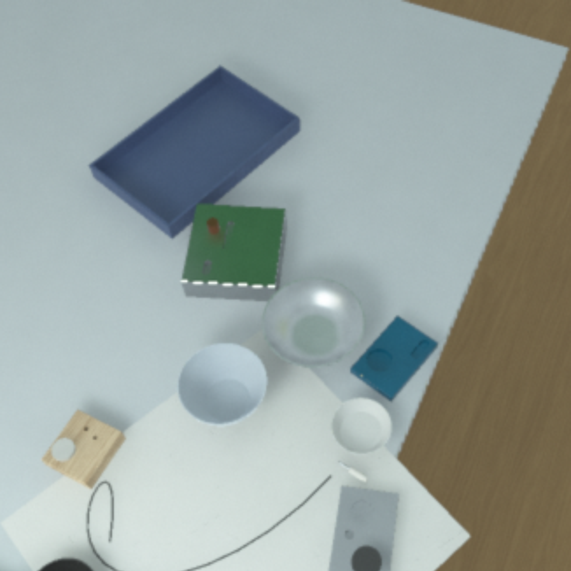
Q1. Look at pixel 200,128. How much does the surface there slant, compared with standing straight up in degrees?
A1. 90

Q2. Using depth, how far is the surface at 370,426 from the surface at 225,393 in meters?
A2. 0.20

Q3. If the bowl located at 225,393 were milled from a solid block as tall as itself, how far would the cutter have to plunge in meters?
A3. 0.05

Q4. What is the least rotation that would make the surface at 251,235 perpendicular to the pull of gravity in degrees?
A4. 0

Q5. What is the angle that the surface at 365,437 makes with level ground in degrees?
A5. 1

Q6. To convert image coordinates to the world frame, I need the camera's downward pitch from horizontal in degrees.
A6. 58

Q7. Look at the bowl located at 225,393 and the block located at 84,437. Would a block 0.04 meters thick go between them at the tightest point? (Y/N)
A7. Y

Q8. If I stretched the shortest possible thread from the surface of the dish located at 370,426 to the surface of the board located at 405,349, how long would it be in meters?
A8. 0.02

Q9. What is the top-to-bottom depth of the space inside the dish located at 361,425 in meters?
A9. 0.02

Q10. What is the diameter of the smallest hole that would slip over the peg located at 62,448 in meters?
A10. 0.03

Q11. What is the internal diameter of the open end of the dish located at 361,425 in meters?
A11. 0.08

